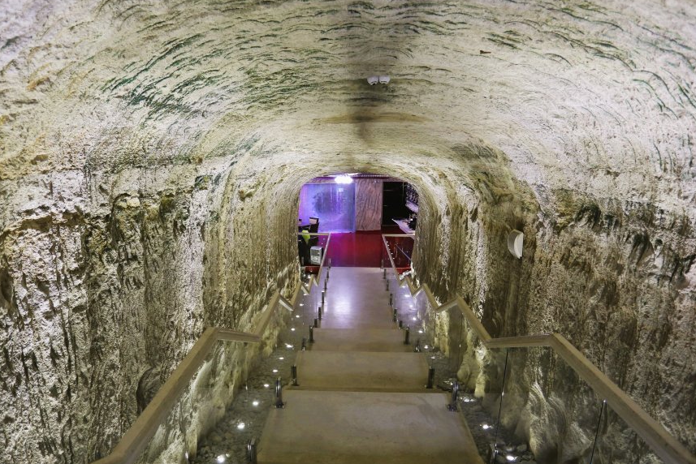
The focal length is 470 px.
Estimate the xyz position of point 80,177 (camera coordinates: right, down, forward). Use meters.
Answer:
(-1.31, -0.27, 2.33)

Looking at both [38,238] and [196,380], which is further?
[196,380]

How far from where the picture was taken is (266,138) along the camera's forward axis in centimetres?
412

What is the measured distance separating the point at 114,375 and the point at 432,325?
438cm

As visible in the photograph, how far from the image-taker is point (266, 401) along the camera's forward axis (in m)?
4.12

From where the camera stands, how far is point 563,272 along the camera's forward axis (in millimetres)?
3812

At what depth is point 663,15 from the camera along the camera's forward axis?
157 cm

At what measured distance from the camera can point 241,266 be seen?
5.37m

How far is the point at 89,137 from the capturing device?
219 cm

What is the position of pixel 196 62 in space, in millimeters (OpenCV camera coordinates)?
(-688, -765, 2170)

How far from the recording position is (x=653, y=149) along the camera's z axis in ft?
7.88

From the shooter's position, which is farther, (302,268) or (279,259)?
(302,268)

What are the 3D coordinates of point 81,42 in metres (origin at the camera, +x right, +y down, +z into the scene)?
(-0.91, -0.65, 1.64)

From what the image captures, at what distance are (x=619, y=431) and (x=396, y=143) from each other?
3.54 meters

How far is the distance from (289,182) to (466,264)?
10.0 feet

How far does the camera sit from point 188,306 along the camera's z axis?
3.77m

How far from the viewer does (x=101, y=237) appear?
8.55 ft

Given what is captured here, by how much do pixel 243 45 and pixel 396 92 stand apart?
46.8 inches

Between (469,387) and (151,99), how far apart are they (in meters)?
3.47

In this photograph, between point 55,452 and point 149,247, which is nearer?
point 55,452

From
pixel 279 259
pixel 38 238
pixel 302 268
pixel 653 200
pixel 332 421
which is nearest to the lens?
pixel 38 238

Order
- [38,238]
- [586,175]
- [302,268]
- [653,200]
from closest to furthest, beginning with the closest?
1. [38,238]
2. [653,200]
3. [586,175]
4. [302,268]

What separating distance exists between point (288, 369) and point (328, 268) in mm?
6231
